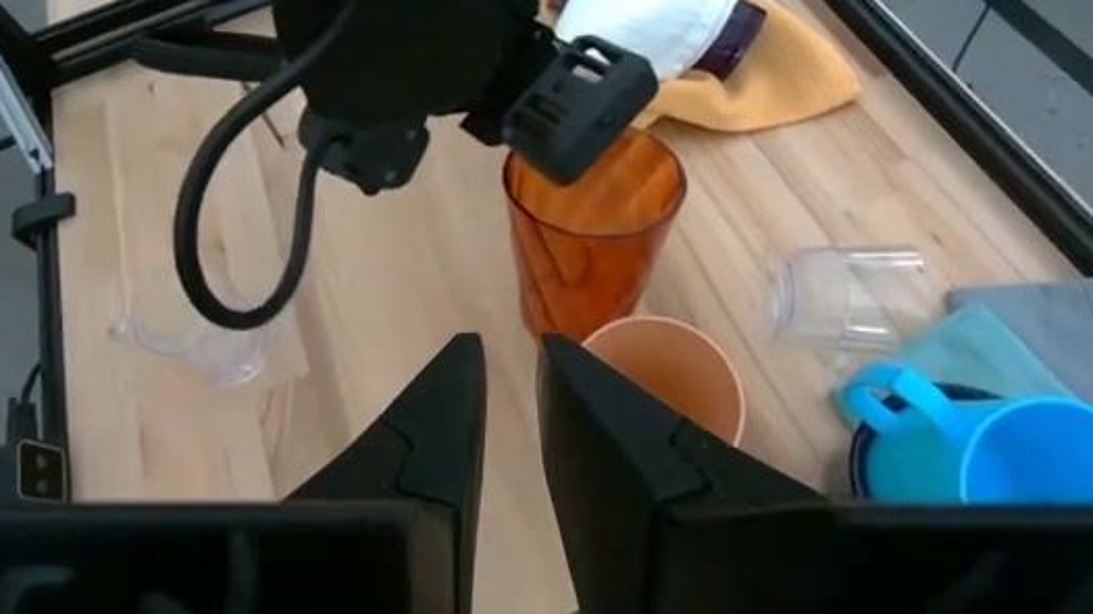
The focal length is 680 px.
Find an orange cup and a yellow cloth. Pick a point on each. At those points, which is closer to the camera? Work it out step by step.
Orange cup: at (656, 350), depth ≈ 32.8 cm
Yellow cloth: at (790, 82), depth ≈ 55.2 cm
Comparison: 32.8 < 55.2
Answer: orange cup
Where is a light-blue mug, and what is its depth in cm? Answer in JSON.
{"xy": [1027, 448], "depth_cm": 31.7}
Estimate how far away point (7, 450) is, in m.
0.466
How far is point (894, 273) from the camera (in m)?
0.481
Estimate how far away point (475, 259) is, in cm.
49.0
